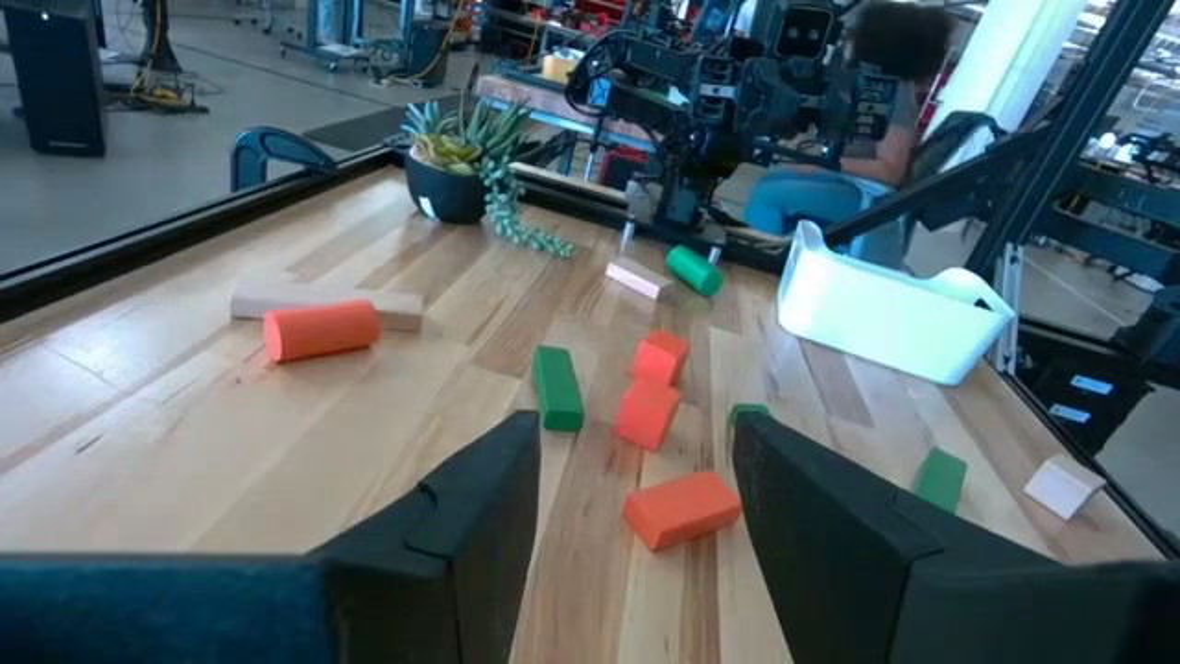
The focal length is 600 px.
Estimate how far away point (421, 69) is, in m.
5.103
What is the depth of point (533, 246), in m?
0.624
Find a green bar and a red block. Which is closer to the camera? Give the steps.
Green bar: pixel (559, 397), depth ≈ 37.4 cm
Red block: pixel (690, 506), depth ≈ 31.4 cm
Comparison: 31.4 < 37.4
Answer: red block
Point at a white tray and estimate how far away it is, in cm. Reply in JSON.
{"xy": [908, 321], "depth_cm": 54.5}
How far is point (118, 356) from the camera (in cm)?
32.7
